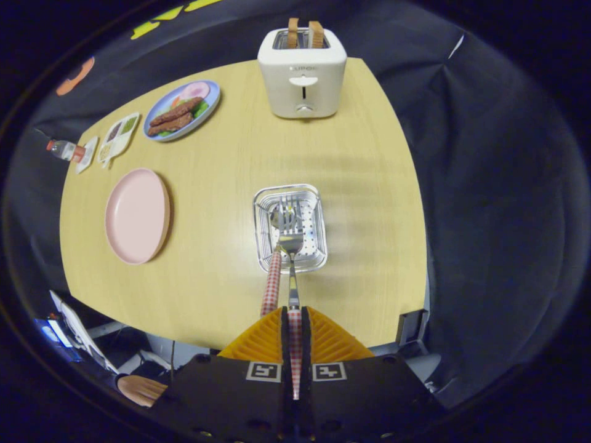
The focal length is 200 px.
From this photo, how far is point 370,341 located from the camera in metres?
0.284

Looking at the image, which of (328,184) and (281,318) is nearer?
(281,318)

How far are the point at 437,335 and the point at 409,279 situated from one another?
54.7cm

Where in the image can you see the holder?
[313, 235]

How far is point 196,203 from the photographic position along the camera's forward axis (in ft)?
1.070

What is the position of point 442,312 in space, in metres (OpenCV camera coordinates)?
(0.572, 0.407, 0.531)

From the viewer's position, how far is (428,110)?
0.533 m

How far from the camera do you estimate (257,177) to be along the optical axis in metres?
0.329

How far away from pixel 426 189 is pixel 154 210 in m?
0.976

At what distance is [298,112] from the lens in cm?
29.3

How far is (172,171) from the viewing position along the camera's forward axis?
1.095ft

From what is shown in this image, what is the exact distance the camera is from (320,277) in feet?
0.991

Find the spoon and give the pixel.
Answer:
[273, 283]

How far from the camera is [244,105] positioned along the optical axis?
0.348 m

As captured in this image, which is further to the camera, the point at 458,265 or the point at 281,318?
the point at 458,265

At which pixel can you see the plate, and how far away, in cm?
[137, 215], 31.8 cm

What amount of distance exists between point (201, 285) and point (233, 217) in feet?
0.505

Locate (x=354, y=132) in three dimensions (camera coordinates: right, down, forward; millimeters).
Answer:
(111, -195, 330)

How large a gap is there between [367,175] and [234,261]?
0.280 m

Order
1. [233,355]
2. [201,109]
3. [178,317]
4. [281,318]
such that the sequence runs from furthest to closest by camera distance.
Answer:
[201,109] > [178,317] > [281,318] > [233,355]
